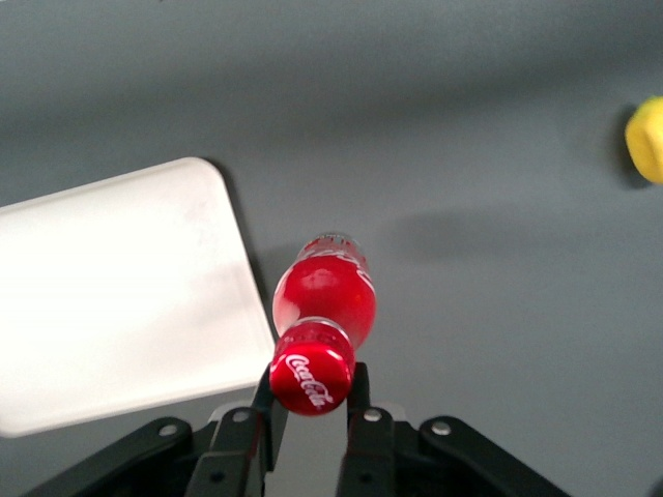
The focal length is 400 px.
Depth to pixel (312,223), please. Answer in cm. No need to be exact. Number only.
44
Depth-wise, pixel (337,330) or pixel (459,93): which comes first?
pixel (337,330)
Along the viewing direction, how far away is pixel (450,124) (cm)? No need to be exact. Number only.
41
If I drew a straight line from pixel (337,330) to pixel (459,93), how long would it be (cm)? No need to be exact. Number only.
35
From the camera, how far is pixel (571,161) (cm)? No need to be exact. Number only.
42
Estimate the distance from the camera to pixel (579,208). Answer in cm. No need to be exact. Number only.
43
Report the depth value at pixel (160,252). Answer in cm. No need to be exact. Number only.
44
